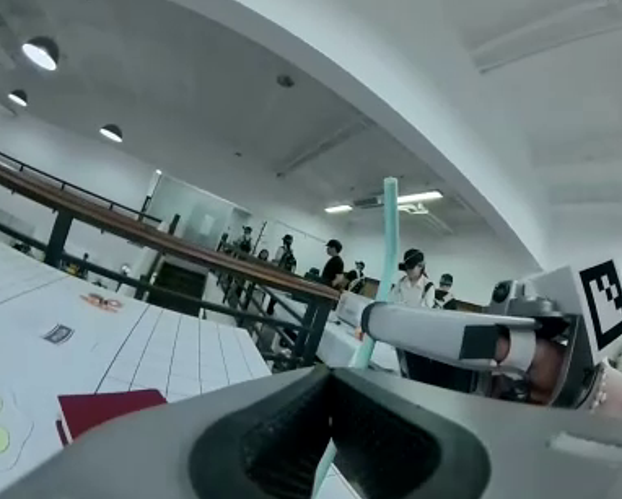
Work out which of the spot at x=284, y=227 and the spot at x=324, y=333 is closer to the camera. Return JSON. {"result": "spot at x=324, y=333"}
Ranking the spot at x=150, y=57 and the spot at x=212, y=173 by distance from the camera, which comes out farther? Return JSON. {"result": "spot at x=212, y=173"}
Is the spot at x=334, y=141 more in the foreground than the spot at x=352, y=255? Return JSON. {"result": true}
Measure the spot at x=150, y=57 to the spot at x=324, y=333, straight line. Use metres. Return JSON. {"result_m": 5.00}
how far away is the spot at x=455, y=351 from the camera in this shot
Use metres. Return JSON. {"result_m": 0.12}
